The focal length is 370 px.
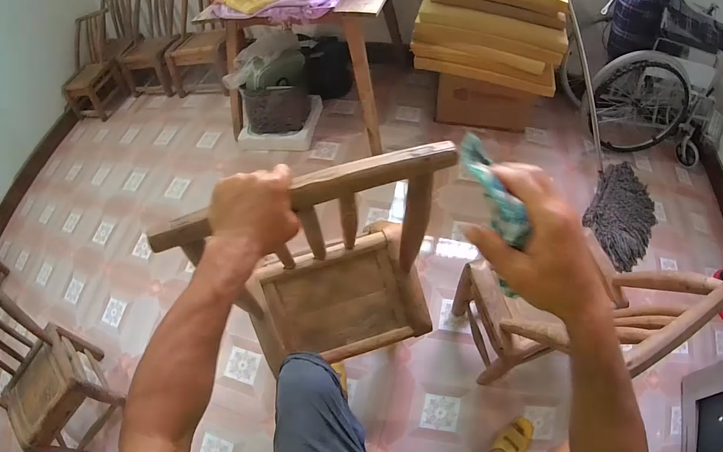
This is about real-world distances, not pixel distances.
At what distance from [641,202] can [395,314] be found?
54.11 inches

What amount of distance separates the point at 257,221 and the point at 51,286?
1.502 meters

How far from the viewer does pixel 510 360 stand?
0.720 metres

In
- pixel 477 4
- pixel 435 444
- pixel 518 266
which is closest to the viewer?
pixel 518 266

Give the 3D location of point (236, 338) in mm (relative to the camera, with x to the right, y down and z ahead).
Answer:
(-385, 346, 1038)

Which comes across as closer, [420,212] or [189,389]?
[189,389]

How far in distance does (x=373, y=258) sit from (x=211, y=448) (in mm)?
737

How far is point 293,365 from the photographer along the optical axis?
55.4cm

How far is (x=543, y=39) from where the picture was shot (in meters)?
0.999

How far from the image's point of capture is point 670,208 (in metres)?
1.305

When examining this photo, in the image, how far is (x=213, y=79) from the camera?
194.4cm

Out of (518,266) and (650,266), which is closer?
(518,266)

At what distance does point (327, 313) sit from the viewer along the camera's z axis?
0.782 m

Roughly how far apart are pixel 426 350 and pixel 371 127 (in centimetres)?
80.9

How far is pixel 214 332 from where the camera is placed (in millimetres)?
337

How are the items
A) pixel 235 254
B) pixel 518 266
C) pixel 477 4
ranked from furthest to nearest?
pixel 477 4 → pixel 235 254 → pixel 518 266

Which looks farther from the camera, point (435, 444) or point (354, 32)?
point (354, 32)

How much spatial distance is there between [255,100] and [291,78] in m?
0.172

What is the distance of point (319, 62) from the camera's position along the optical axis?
1.555 meters

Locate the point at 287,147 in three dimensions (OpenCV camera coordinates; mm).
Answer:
(-310, -328, 1485)

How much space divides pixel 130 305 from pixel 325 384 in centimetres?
99.1

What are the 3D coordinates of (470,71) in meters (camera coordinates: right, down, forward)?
(0.382, -0.547, 1.164)

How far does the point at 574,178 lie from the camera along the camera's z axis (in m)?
1.458
